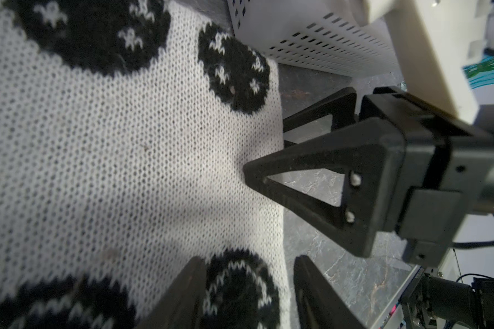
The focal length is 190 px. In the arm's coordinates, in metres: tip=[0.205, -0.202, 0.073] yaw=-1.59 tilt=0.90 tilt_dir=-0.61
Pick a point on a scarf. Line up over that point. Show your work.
Scarf: pixel (121, 156)
Going straight down, the gripper lands at: (215, 252)
Error right in the image ≈ -0.058 m
Error up in the image ≈ 0.051 m
Image right, in the arm's axes = (cos(yaw), sin(yaw)) = (cos(-1.59), sin(-1.59)) = (-0.019, -1.000)
Image up, in the arm's axes = (-sin(yaw), cos(yaw)) = (1.000, -0.019)
Move = error right × image right + error up × image up = -0.058 × (-0.019, -1.000) + 0.051 × (1.000, -0.019) = (0.052, 0.057) m
New position = tip + move = (0.205, -0.202) + (0.052, 0.057) = (0.257, -0.145) m
Distance to move = √(0.052² + 0.057²) = 0.077 m
Lined up to begin with (within 0.02 m)? 0.077 ≥ 0.02, so no
